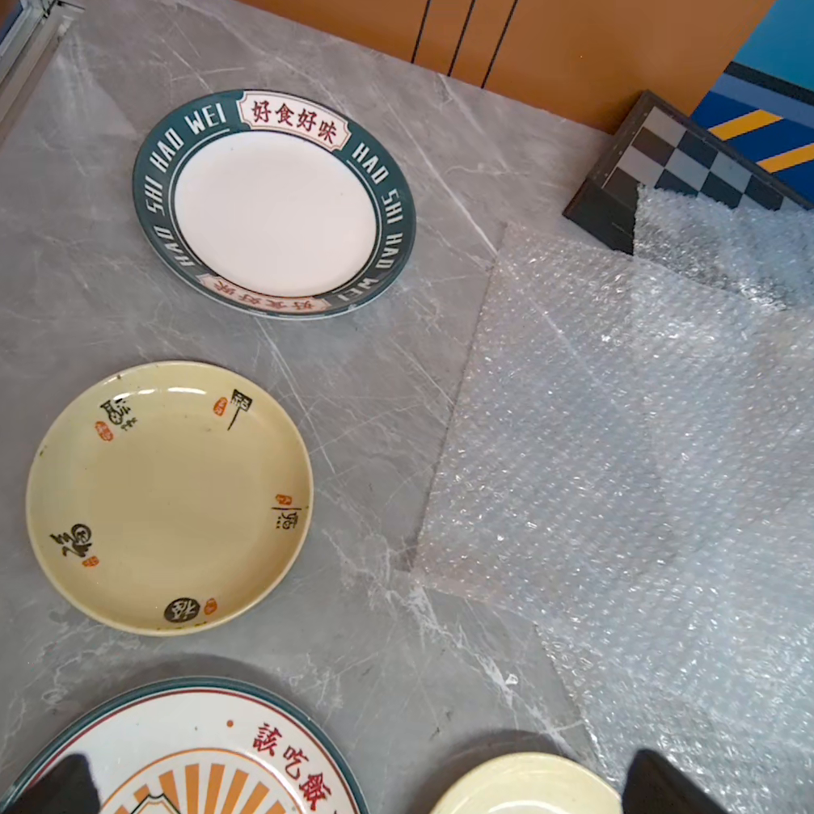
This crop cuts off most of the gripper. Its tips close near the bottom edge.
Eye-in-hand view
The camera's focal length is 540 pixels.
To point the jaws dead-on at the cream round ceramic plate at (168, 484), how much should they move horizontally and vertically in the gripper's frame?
left 11.3 centimetres and down 5.9 centimetres
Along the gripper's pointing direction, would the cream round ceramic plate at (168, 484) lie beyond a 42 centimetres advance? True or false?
false
